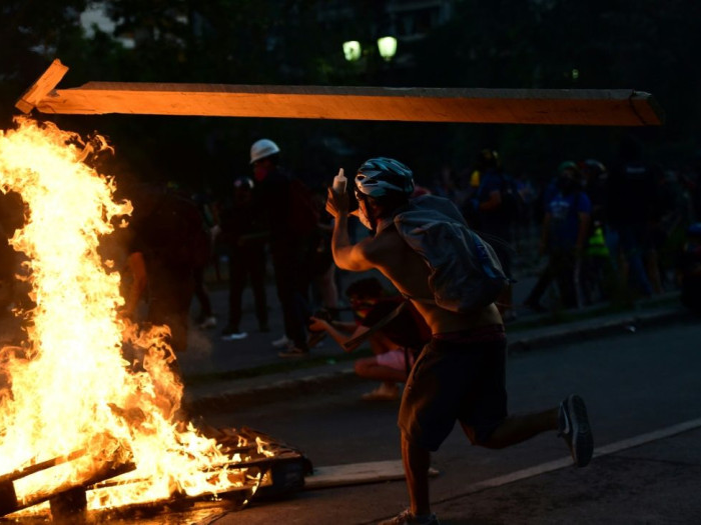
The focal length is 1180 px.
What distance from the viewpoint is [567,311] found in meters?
14.1

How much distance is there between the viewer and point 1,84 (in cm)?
1299

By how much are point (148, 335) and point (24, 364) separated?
4.00ft

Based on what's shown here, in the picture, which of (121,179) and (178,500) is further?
(121,179)

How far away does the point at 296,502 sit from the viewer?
6146mm

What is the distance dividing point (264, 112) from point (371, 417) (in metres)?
3.79

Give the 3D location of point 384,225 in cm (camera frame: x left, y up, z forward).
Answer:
(-15, 17, 536)

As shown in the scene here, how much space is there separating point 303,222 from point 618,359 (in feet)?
10.5

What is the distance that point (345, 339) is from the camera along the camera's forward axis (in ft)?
20.4

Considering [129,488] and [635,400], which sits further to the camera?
[635,400]

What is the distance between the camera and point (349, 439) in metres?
7.91

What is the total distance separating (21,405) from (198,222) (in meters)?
2.78

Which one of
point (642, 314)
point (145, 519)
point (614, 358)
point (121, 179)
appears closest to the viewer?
point (145, 519)

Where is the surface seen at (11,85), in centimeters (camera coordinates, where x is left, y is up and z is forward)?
(375, 196, 1310)

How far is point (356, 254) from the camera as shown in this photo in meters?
5.37

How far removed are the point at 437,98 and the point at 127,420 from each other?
2.27m

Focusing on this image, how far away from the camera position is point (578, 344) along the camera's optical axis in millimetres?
12225

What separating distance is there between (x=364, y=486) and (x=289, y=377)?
3360 millimetres

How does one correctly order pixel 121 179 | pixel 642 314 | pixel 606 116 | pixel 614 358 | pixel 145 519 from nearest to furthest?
1. pixel 606 116
2. pixel 145 519
3. pixel 121 179
4. pixel 614 358
5. pixel 642 314

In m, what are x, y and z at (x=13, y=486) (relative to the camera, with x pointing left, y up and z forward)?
(1.50, -1.00, 5.28)

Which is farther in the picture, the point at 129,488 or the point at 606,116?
the point at 129,488

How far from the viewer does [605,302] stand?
48.7 ft

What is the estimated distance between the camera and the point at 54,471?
18.4 feet
